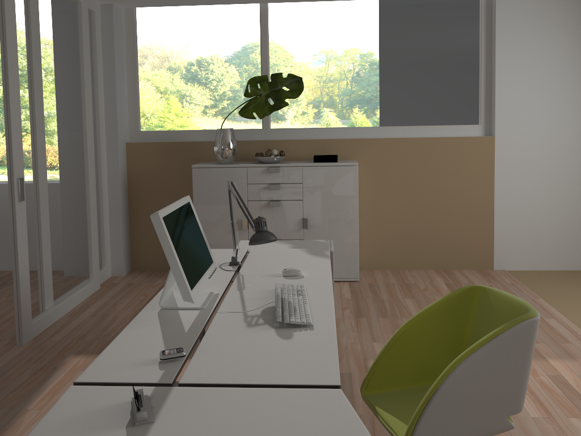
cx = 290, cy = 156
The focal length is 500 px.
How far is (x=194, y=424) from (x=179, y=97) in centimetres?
409

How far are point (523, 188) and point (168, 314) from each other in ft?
12.8

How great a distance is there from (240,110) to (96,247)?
5.89 ft

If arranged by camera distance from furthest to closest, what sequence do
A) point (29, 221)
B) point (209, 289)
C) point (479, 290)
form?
point (29, 221), point (209, 289), point (479, 290)

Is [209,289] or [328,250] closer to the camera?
[209,289]

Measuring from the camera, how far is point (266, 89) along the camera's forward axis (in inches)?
185

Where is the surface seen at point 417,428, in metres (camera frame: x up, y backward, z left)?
(-0.84, -1.55, -0.39)

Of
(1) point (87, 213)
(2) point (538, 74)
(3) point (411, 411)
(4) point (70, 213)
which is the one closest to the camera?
(3) point (411, 411)

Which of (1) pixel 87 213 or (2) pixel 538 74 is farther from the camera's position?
(2) pixel 538 74

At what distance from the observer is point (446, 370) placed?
1.59 metres

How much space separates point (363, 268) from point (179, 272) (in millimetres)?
3296

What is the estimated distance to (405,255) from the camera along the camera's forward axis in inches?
193

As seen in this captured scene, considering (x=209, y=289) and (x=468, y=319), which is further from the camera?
(x=209, y=289)

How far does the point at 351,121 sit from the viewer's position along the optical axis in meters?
4.97

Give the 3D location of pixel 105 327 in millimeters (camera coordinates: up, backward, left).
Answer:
(-1249, -3649, 1349)

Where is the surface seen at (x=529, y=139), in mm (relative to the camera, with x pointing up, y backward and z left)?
(161, -4766, -2277)

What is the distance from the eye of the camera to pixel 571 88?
4.72m

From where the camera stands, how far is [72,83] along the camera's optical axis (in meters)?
4.12

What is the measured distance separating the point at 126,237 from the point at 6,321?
4.50 feet

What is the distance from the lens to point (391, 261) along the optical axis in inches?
194

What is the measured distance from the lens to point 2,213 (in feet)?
16.8

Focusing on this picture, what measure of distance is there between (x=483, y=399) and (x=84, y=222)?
3603 mm

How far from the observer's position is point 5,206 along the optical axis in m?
5.12
